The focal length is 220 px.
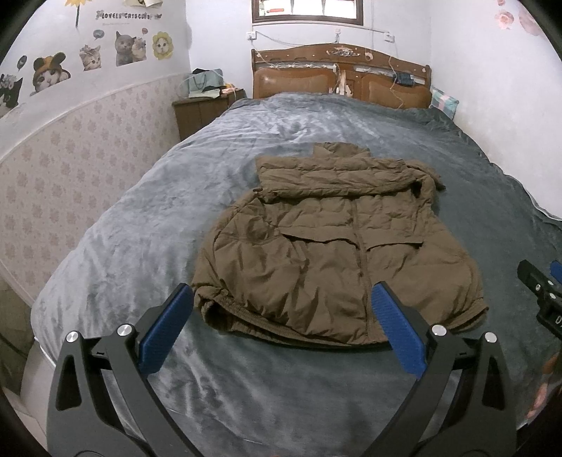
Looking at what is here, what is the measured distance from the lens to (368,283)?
1.045ft

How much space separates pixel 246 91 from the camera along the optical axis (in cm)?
212.0

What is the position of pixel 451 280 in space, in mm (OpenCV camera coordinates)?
(290, 91, 267)

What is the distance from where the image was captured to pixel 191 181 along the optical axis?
25.12 inches

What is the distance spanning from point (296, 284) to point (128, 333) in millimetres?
246

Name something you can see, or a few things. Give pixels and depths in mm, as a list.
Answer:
- jacket [337,246]: 377 mm
- bed [141,218]: 506 mm
- nightstand [200,113]: 1973 mm

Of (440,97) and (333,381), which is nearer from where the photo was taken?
(333,381)

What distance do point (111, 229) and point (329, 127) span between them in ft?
3.545

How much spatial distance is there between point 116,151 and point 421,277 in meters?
2.084

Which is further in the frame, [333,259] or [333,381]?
[333,259]

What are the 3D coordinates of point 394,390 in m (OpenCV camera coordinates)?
(0.161, 0.231, 0.202)

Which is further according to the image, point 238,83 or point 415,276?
point 238,83

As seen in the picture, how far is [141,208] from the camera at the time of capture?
543mm

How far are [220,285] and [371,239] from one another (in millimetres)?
293

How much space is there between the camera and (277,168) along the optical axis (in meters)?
0.609

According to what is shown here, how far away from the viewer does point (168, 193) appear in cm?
59.3

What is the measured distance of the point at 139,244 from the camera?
1.400ft

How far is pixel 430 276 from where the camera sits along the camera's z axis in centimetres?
29.2
